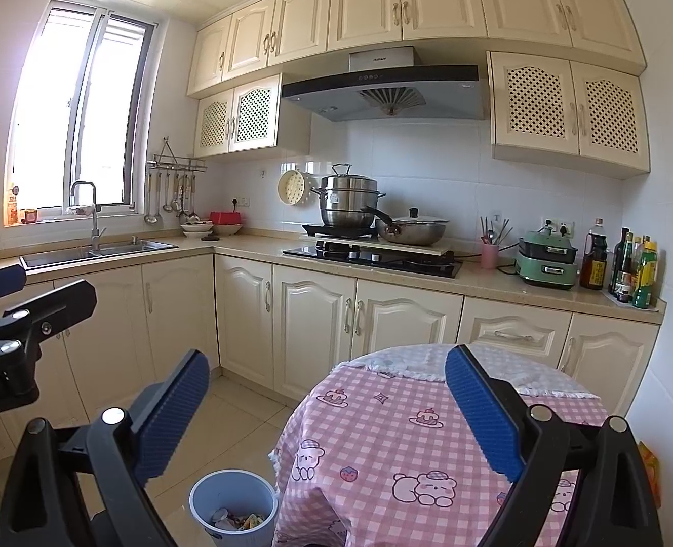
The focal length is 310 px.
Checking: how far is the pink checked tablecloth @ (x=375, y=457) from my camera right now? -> 0.361 meters
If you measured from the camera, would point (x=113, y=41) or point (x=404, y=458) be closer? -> point (x=404, y=458)
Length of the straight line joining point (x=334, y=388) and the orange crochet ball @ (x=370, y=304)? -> no orange crochet ball in view
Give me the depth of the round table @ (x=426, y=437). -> 0.401 meters
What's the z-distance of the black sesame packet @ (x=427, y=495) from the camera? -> black sesame packet not visible
